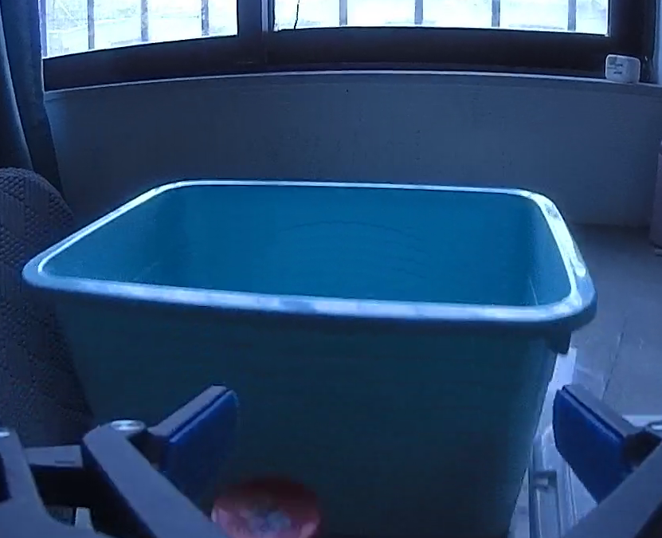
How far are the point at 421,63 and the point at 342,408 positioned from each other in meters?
0.883

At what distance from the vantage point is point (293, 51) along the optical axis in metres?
1.074

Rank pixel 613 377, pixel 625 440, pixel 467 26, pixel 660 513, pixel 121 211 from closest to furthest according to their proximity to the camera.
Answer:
pixel 660 513 → pixel 625 440 → pixel 121 211 → pixel 613 377 → pixel 467 26

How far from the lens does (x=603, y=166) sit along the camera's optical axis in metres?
0.885

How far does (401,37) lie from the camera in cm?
103.4

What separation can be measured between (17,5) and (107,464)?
114.4cm

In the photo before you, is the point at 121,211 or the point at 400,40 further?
the point at 400,40

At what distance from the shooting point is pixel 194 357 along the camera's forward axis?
30.1 cm

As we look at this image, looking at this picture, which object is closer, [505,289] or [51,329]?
[505,289]

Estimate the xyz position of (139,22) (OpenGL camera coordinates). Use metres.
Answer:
(-0.422, 0.518, -1.148)

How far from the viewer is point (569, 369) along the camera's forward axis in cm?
52.2

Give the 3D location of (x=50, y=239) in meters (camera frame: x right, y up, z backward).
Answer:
(-0.483, 0.048, -0.935)

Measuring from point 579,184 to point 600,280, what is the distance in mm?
252

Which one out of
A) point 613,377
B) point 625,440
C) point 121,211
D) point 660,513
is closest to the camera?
point 660,513

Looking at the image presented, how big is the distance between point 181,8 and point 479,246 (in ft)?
3.094

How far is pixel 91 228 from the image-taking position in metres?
0.387

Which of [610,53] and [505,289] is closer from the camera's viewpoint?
[505,289]

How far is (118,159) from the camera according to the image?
3.553 feet

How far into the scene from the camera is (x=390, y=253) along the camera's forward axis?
1.559 ft

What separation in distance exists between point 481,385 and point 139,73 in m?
1.068

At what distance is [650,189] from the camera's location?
0.875 meters

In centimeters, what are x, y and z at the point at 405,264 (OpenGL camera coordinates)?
(5.9, 0.4, -47.4)

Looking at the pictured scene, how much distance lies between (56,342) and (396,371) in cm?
79.7
